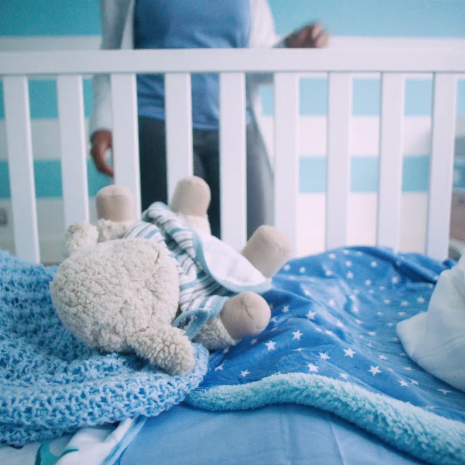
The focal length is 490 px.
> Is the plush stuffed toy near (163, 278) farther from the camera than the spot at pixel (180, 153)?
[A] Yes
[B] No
B
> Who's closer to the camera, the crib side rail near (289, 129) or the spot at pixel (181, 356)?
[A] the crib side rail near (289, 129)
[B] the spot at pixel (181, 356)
B
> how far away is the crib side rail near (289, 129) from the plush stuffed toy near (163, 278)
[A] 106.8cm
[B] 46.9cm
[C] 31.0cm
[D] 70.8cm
B
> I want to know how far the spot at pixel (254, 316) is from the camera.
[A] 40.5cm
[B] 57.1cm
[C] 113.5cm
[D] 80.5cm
B
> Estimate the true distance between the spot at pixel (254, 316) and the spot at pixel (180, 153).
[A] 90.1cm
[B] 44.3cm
B
